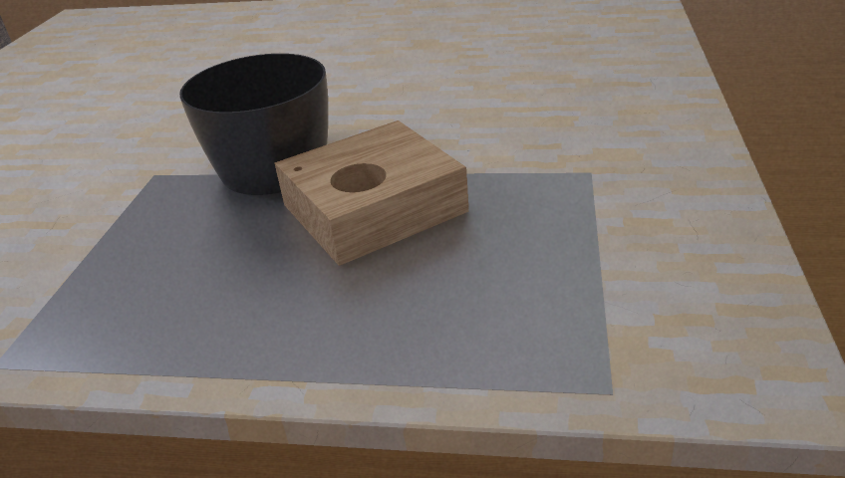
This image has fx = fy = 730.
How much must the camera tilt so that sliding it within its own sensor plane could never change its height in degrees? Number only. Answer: 55
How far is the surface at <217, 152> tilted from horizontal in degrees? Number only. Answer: 80
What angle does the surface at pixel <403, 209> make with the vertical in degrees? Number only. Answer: 0
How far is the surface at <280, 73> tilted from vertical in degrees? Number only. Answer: 5
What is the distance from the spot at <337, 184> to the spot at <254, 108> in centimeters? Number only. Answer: 21.3
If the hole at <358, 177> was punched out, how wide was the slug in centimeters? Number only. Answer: 5.5
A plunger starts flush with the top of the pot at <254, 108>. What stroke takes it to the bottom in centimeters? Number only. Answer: 10.3
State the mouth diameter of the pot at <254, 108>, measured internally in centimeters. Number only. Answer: 15.1
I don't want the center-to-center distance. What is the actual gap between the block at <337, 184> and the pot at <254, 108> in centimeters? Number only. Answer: 1.3
